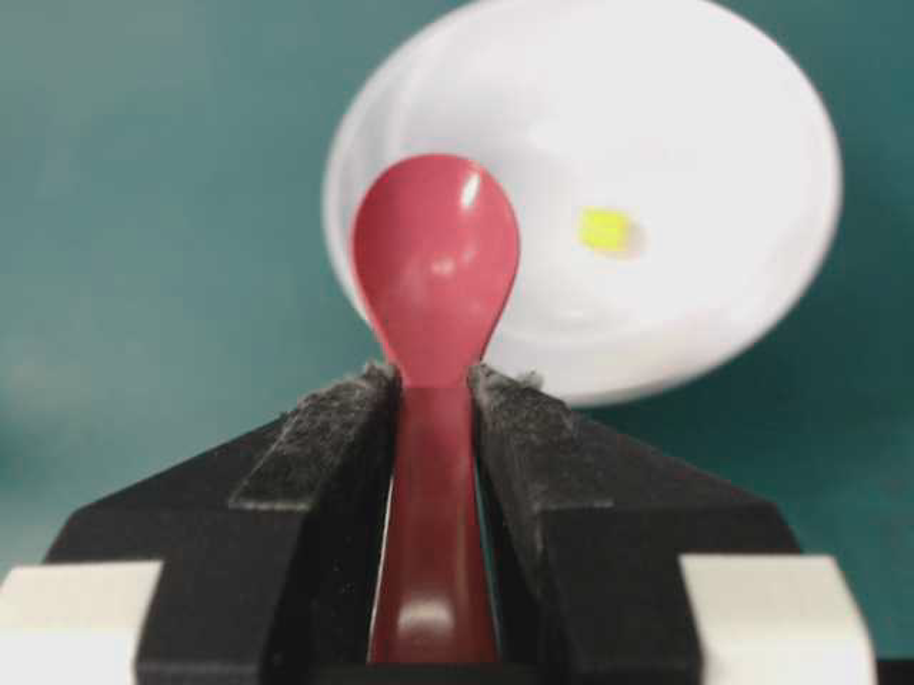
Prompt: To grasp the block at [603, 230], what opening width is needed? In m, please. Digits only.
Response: 0.016

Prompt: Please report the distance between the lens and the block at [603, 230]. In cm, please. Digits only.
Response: 32.8

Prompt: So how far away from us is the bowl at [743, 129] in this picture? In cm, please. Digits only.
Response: 31.7

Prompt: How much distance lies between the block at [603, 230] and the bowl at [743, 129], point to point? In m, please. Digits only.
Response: 0.058

